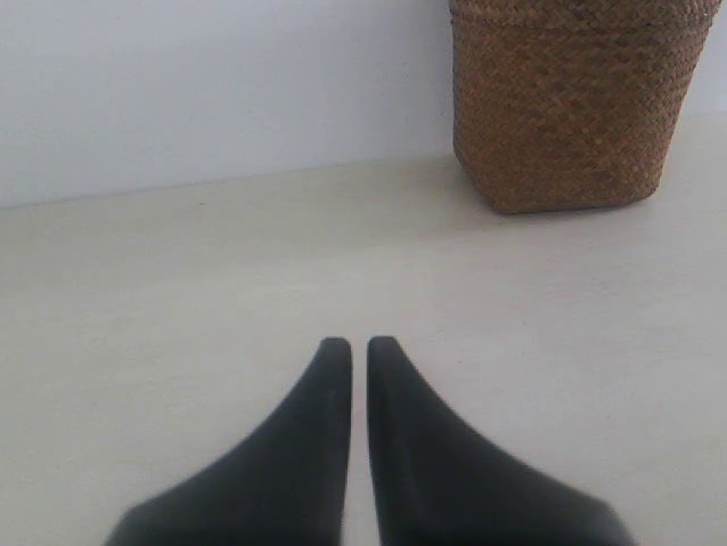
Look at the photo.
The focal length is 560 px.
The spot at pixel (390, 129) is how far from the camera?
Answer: roughly 0.674 metres
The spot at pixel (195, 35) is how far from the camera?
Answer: roughly 0.577 metres
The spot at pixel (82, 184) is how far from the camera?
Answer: roughly 0.657 metres
